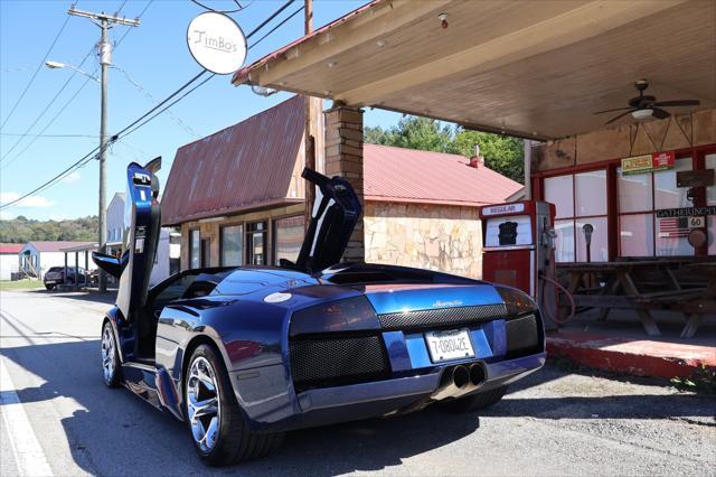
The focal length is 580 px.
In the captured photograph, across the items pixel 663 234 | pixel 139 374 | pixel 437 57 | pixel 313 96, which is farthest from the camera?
pixel 663 234

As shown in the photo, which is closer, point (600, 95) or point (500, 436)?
point (500, 436)

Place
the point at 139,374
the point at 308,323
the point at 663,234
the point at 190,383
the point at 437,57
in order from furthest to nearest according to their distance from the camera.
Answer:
the point at 663,234, the point at 437,57, the point at 139,374, the point at 190,383, the point at 308,323

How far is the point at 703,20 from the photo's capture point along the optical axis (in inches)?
228

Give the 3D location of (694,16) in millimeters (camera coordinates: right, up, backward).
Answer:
(3286, 2171, -5688)

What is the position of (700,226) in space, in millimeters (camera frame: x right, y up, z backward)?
(5806, 199, -9852)

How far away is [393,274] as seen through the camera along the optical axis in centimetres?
409

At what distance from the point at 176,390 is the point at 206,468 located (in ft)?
2.08

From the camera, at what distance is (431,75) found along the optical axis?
7.09 metres

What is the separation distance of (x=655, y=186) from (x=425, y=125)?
40.8 m

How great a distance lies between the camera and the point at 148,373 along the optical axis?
4.46 m

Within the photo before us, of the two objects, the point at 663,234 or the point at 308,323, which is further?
the point at 663,234

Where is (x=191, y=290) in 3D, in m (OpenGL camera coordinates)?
(-1.29, -0.41, -4.53)

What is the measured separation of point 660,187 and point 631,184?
0.56 metres

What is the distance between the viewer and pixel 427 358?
3178 millimetres

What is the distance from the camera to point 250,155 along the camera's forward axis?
1778cm

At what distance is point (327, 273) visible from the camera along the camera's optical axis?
12.7 feet

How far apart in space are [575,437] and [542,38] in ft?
13.1

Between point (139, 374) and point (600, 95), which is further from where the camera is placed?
point (600, 95)

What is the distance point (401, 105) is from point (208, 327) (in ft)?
18.8

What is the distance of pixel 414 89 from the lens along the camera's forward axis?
24.5 feet

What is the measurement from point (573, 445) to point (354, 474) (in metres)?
1.44

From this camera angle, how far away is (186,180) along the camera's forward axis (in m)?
21.8
